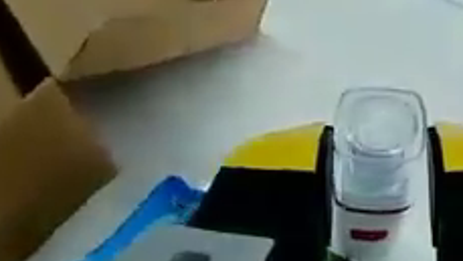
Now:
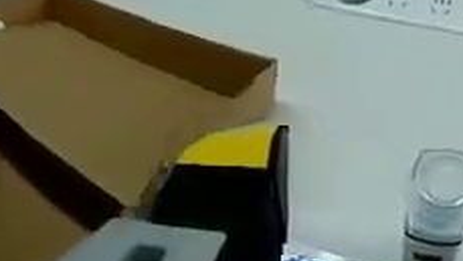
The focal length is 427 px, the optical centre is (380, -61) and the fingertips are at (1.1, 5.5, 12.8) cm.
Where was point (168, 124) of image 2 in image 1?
[134, 13]
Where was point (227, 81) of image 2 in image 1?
out of view
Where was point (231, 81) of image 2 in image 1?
out of view
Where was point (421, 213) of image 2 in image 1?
[349, 169]
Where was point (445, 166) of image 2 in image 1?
[379, 110]
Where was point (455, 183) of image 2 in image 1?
[393, 131]
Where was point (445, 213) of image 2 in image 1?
[379, 164]
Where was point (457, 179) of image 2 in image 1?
[395, 126]
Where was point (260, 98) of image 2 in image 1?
[241, 18]
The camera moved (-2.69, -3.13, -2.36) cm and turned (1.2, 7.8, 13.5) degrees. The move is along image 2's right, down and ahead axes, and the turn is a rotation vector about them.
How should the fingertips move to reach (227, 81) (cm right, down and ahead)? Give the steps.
Match in image 1: out of view, so can't triangulate
Depth ~ 30.5 cm
Right of the camera ~ -11.9 cm
Down from the camera ~ 11.1 cm
From the fingertips = (right, down, depth) - fingertips = (-11.9, 11.1, 30.5) - (1.1, 5.5, 12.8) = (-13.0, 5.6, 17.7) cm
Would closing now pinch that exact spot? no
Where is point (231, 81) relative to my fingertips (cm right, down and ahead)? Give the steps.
Match in image 1: out of view, so can't triangulate
Depth ~ 30.4 cm
Right of the camera ~ -11.5 cm
Down from the camera ~ 11.0 cm
From the fingertips = (right, down, depth) - fingertips = (-11.5, 11.0, 30.4) - (1.1, 5.5, 12.8) = (-12.6, 5.5, 17.6) cm
Would closing now pinch that exact spot? no
